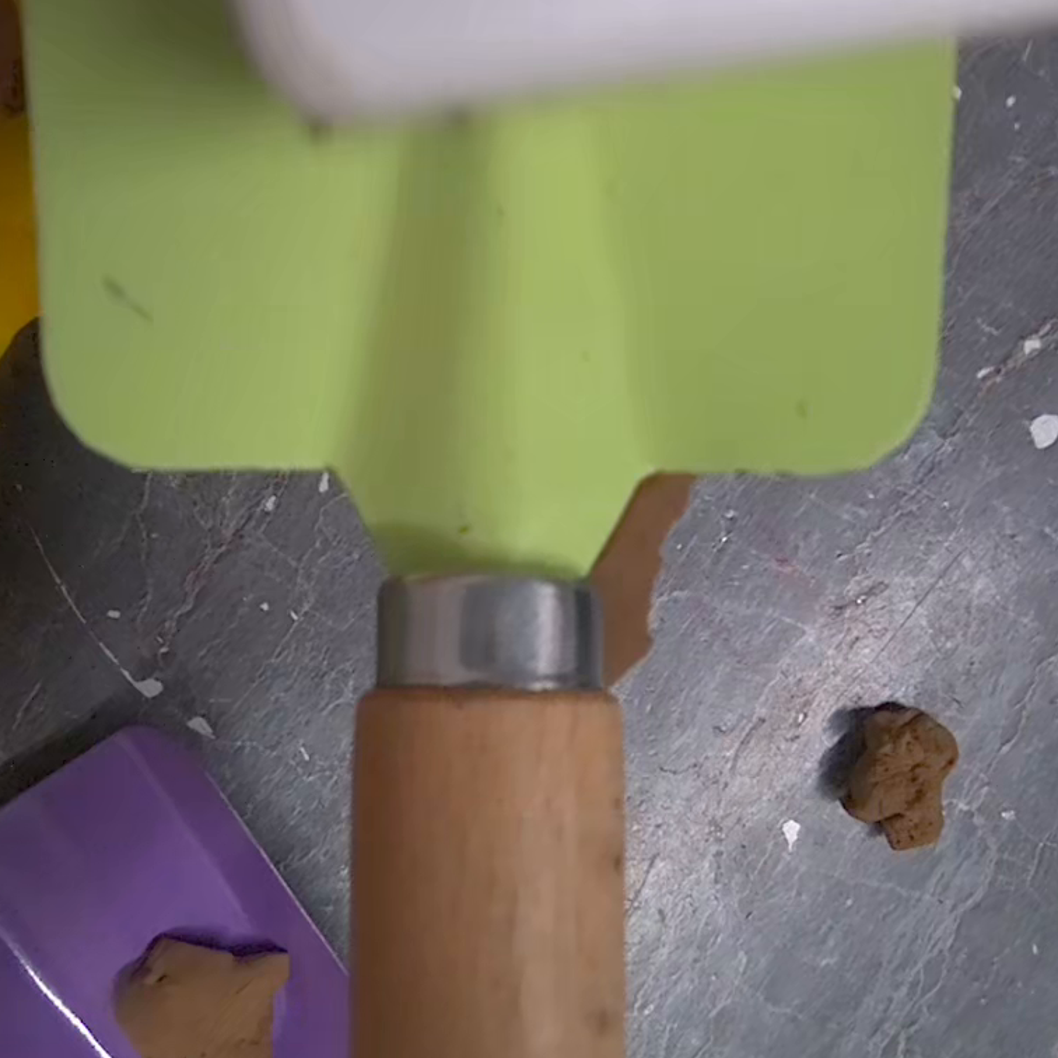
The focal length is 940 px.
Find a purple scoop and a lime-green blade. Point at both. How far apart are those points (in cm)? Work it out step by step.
Purple scoop: pixel (119, 857), depth ≈ 18.2 cm
Lime-green blade: pixel (511, 308), depth ≈ 6.6 cm
Offset across the image ≈ 9.3 cm
Depth offset = 18.2 − 6.6 = 11.6 cm
Total distance = √(offset across the image² + depth offset²) = √(9.3² + 11.6²) = 14.9 cm
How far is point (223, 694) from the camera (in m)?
0.189
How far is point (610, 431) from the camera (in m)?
0.069
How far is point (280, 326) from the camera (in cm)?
6.7
